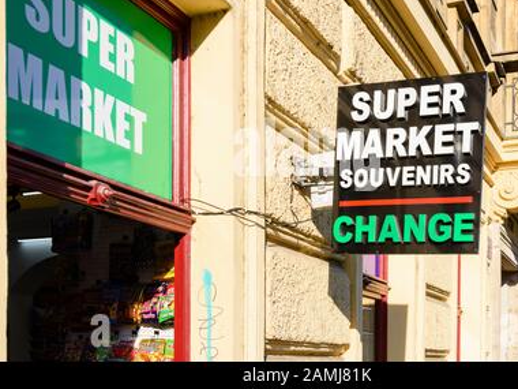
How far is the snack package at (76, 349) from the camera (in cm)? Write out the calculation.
Edge pixels: (75, 333), (75, 361)
Real span ≈ 13.7 cm
Apparent span = 361 − 333 = 28 px
Focal length ≈ 800 px
Depth = focal length × real span ÷ apparent span = 800 × 13.7 ÷ 28 = 391.4 cm
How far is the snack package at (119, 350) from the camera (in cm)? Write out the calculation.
Edge pixels: (110, 351), (133, 351)
Real span ≈ 10.6 cm
Apparent span = 133 − 110 = 23 px
Depth = focal length × real span ÷ apparent span = 800 × 10.6 ÷ 23 = 368.7 cm
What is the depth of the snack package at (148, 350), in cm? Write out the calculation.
Edge pixels: (133, 347), (170, 347)
Real span ≈ 17.9 cm
Apparent span = 170 − 133 = 37 px
Depth = focal length × real span ÷ apparent span = 800 × 17.9 ÷ 37 = 387.0 cm
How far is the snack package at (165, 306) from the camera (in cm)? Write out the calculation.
Edge pixels: (166, 285), (166, 324)
Real span ≈ 18.5 cm
Apparent span = 324 − 285 = 39 px
Depth = focal length × real span ÷ apparent span = 800 × 18.5 ÷ 39 = 379.5 cm
